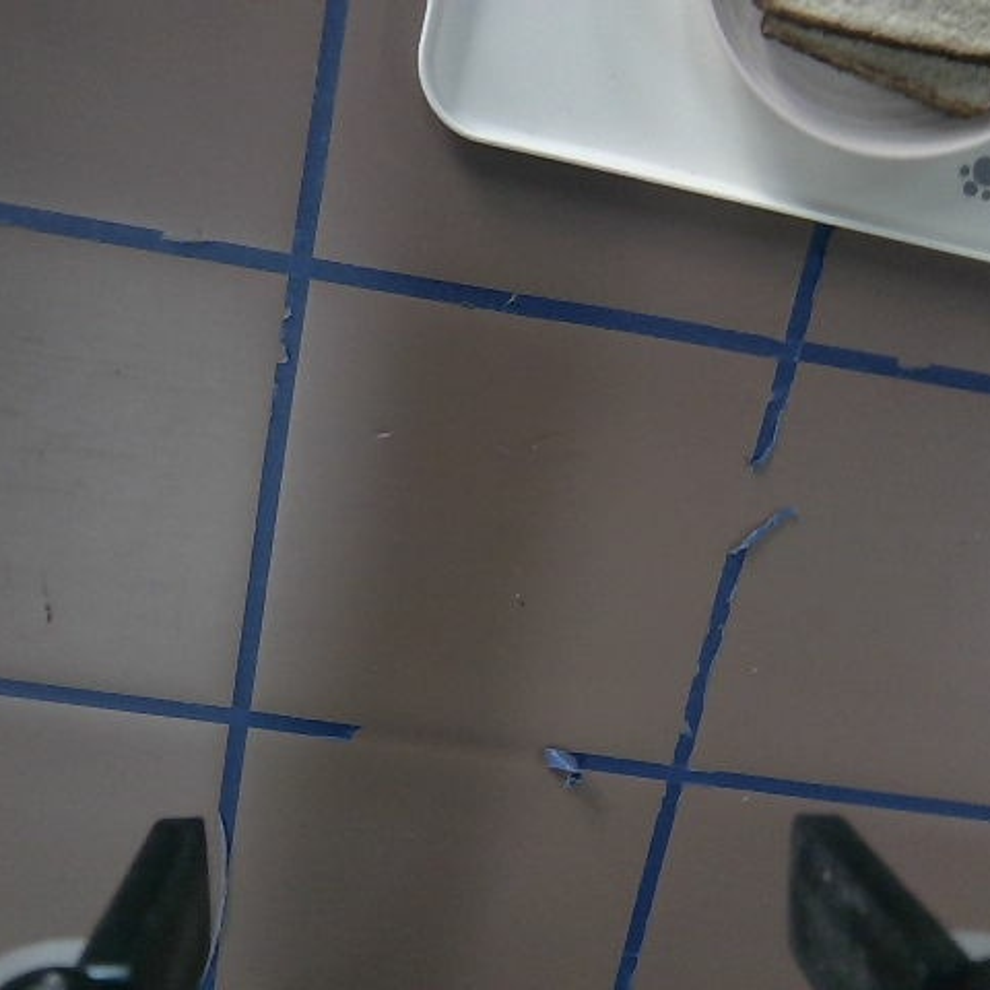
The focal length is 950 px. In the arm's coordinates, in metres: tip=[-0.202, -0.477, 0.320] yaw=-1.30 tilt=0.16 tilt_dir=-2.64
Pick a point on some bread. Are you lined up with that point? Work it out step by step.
Bread: at (962, 29)
Where the gripper would land: (417, 448)
Offset right in the image ≈ 0.232 m
Offset up in the image ≈ 0.186 m
Image right, in the arm's axes = (cos(yaw), sin(yaw)) = (cos(-1.30), sin(-1.30)) = (0.267, -0.964)
Image up, in the arm's axes = (-sin(yaw), cos(yaw)) = (0.964, 0.267)
Move = offset right · image right + offset up · image up = 0.232 · (0.267, -0.964) + 0.186 · (0.964, 0.267) = (0.241, -0.174) m
Target = tip + move = (-0.202, -0.477) + (0.241, -0.174) = (0.039, -0.651) m
Distance to move = √(0.241² + (-0.174)²) = 0.297 m
Lined up (within 0.02 m)? 0.297 ≥ 0.02, so no
